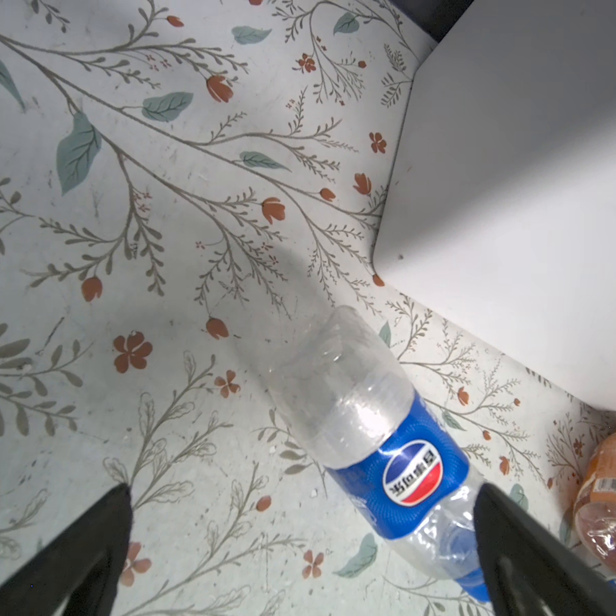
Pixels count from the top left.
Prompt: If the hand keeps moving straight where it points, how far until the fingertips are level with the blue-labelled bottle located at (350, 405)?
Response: 4.5 cm.

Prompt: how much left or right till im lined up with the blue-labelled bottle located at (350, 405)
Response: Right 2.1 cm.

